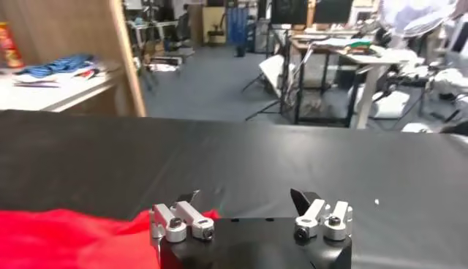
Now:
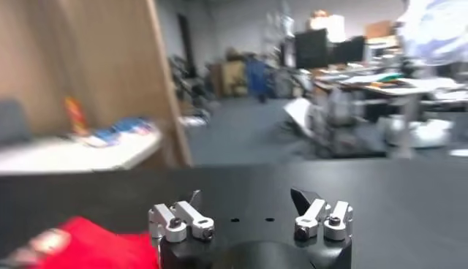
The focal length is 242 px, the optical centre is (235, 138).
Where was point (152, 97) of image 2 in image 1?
[104, 32]
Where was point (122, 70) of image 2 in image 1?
out of view
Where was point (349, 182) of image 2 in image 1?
[277, 147]
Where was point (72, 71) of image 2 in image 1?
out of view
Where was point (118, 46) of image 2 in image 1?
out of view
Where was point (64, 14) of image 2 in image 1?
out of view
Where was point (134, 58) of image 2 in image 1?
out of view
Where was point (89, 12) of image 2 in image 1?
out of view
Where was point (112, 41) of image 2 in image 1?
out of view
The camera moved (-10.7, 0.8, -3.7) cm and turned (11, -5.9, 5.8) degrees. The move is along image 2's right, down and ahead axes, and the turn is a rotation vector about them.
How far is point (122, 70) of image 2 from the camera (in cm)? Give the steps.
In image 1: out of view, so can't triangulate
Depth: about 151.1 cm
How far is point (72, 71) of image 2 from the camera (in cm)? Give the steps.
In image 1: out of view, so can't triangulate
Depth: about 150.6 cm
